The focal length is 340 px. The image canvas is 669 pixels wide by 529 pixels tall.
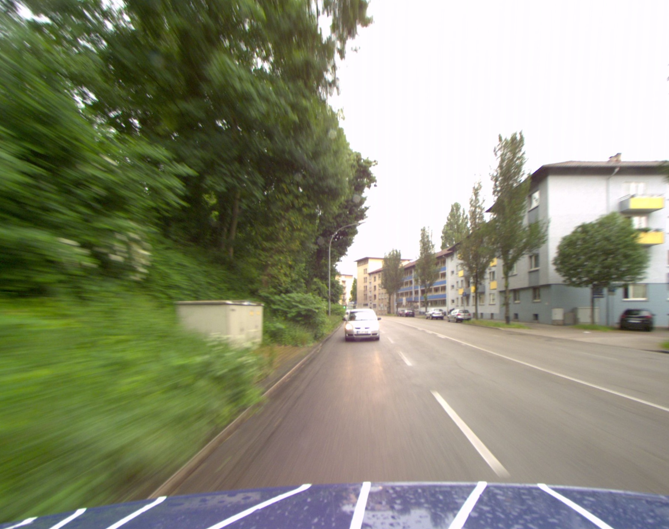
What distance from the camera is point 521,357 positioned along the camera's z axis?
29.9ft

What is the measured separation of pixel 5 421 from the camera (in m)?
2.39

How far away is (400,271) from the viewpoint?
77.8m

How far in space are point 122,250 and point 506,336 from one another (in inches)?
602

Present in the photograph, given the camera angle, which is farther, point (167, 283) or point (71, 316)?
point (167, 283)

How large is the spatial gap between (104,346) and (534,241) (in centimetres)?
2548

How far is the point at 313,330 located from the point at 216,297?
425cm

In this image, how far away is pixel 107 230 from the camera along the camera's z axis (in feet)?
24.6

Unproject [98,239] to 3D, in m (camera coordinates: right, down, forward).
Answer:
(-4.71, -0.44, 7.60)

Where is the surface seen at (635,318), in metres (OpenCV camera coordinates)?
(19.31, 3.37, 19.75)

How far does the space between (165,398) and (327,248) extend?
1237 inches

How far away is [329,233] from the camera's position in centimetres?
3435

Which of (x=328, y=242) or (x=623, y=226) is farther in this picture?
(x=328, y=242)

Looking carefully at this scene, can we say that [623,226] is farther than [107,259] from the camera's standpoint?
Yes

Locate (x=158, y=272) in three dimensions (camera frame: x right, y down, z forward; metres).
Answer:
(-5.40, 0.32, 11.38)

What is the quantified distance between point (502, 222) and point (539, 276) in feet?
23.5

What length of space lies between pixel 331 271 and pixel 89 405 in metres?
27.5

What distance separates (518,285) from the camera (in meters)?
31.8

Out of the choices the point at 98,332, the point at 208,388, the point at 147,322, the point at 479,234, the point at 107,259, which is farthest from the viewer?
the point at 479,234

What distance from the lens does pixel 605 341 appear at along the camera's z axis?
1323cm

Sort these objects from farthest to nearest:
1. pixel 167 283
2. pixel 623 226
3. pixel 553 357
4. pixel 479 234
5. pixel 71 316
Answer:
pixel 479 234 → pixel 623 226 → pixel 167 283 → pixel 553 357 → pixel 71 316

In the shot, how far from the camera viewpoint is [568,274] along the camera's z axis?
25.5m

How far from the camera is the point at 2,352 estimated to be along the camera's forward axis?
3885mm
